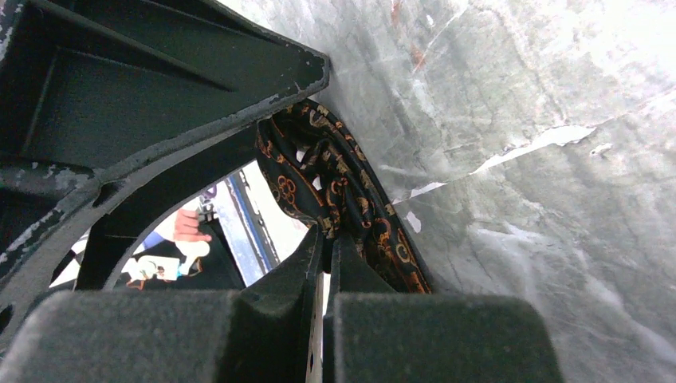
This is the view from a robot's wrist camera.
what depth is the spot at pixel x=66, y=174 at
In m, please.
0.078 meters
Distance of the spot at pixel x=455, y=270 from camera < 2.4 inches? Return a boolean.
False
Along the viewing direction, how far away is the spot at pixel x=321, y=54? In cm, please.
12.2 centimeters
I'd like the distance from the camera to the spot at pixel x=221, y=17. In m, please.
0.105 meters
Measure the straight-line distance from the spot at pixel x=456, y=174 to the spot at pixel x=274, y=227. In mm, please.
248 millimeters
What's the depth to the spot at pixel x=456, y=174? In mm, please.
91 millimeters
